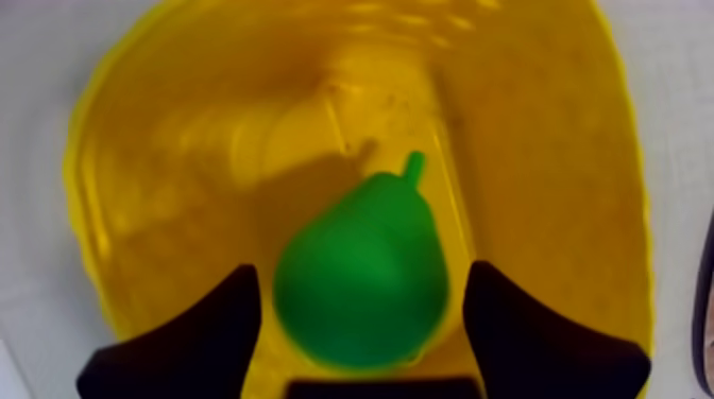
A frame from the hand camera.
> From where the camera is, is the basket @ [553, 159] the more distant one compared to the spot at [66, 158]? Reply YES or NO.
NO.
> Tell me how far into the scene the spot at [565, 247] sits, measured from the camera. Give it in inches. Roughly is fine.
Roughly 6 in from the viewpoint.
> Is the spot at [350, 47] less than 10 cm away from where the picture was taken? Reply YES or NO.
NO.
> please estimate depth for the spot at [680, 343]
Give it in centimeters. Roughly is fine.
That's 24 cm.
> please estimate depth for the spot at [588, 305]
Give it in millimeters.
Around 152 mm.
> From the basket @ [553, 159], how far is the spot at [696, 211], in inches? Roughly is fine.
About 7 in.
